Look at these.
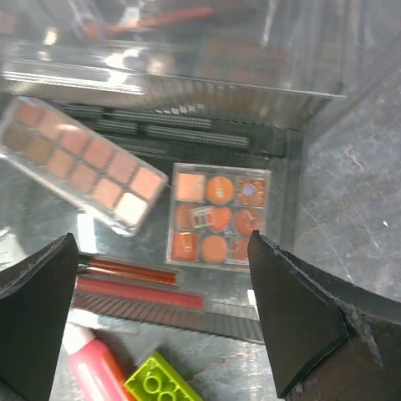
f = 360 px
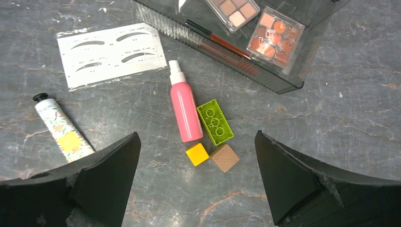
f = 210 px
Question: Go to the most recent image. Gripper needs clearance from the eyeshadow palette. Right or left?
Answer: left

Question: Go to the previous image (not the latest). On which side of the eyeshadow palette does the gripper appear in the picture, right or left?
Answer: right

